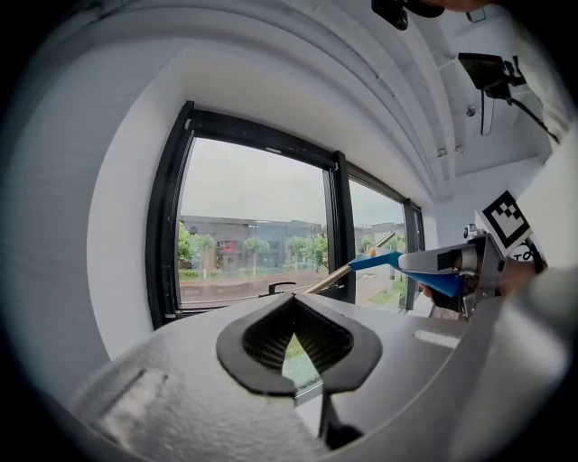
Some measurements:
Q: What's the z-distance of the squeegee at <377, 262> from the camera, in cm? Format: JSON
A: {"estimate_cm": 20.0}
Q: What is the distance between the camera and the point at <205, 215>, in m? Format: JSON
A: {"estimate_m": 0.531}
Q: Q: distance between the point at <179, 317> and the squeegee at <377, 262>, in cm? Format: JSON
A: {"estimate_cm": 59.6}
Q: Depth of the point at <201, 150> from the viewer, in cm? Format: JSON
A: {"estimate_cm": 52.3}
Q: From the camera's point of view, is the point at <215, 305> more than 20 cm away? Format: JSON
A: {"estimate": true}
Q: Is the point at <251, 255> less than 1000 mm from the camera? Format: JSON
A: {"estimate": true}
